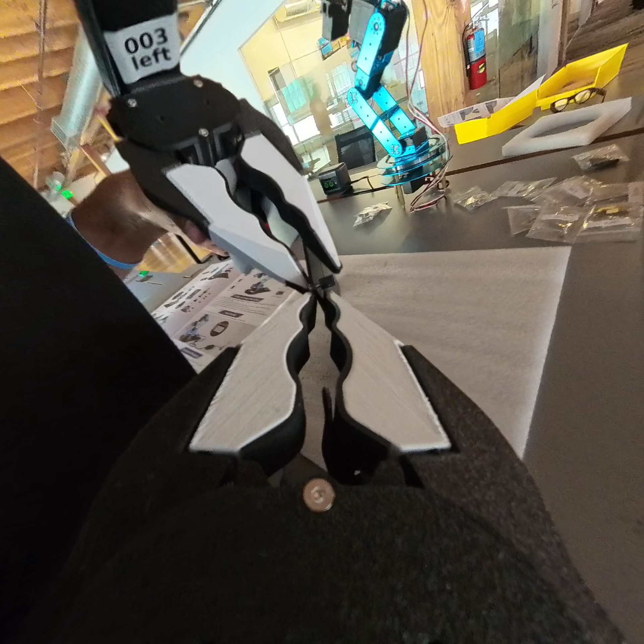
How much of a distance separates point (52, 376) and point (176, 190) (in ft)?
0.346

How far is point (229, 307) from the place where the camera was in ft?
1.578

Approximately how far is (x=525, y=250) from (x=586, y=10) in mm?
8452

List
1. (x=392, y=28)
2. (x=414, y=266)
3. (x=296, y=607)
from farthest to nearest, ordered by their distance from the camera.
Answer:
(x=392, y=28)
(x=414, y=266)
(x=296, y=607)

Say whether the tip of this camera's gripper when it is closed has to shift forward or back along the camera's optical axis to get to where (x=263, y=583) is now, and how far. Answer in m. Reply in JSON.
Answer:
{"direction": "back", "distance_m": 0.111}

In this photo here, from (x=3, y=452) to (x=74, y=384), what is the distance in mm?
28

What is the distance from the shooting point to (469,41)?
1.874 m

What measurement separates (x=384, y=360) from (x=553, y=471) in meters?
0.140

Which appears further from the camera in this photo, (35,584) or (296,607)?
(35,584)

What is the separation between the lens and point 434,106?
7.115ft

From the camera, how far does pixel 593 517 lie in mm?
130

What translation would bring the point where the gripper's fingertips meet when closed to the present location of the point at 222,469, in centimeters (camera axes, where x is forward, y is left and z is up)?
(-9.3, 2.1, -4.8)

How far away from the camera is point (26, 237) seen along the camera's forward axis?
0.126m

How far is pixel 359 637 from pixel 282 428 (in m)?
0.039

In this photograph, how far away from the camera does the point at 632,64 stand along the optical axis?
11.271ft

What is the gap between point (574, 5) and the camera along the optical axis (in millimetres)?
4587

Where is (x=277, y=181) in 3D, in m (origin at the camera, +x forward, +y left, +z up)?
(0.163, 0.027, 0.085)

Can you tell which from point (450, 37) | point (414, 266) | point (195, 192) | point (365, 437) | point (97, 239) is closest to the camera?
point (365, 437)

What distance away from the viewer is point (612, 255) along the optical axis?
23.4 centimetres

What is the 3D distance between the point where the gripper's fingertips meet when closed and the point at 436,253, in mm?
247

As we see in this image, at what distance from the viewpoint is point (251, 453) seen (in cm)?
6.4

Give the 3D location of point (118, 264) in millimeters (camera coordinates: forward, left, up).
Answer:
(248, 186, 53)

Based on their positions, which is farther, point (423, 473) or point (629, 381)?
point (629, 381)

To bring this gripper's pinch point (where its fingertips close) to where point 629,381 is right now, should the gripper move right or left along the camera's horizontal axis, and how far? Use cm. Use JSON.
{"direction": "right", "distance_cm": 18.7}

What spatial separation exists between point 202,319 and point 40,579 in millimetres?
426

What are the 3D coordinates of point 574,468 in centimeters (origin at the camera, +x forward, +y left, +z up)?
(14.5, -13.6, -7.9)

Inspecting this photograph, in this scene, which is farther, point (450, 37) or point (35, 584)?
point (450, 37)
